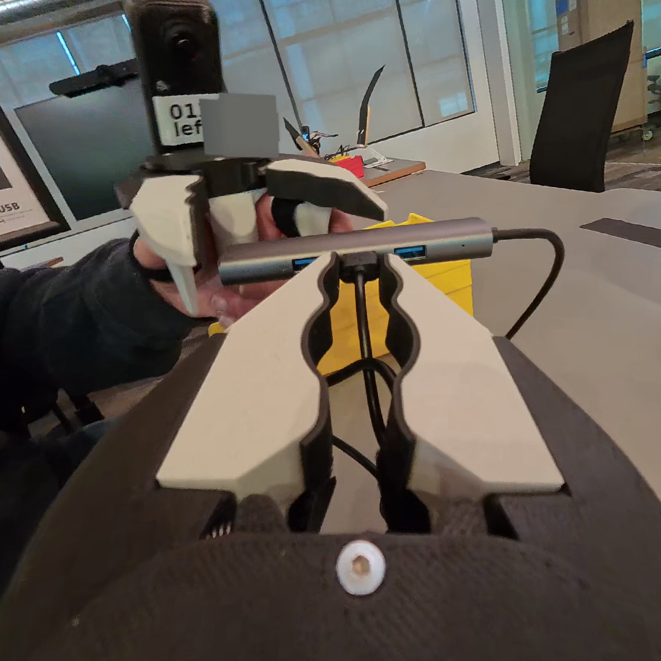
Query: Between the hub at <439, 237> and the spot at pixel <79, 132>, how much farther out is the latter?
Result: By about 327.3 cm.
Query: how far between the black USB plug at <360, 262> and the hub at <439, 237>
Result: I get 3.5 cm.
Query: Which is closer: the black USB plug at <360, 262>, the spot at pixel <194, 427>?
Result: That would be the spot at pixel <194, 427>.
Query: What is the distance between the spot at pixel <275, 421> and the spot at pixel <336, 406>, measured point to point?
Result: Close to 32.5 cm.
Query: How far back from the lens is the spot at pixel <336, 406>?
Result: Roughly 39.5 cm from the viewpoint.
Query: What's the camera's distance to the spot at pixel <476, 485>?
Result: Around 6.4 cm.
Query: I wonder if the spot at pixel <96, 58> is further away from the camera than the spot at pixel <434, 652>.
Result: Yep.
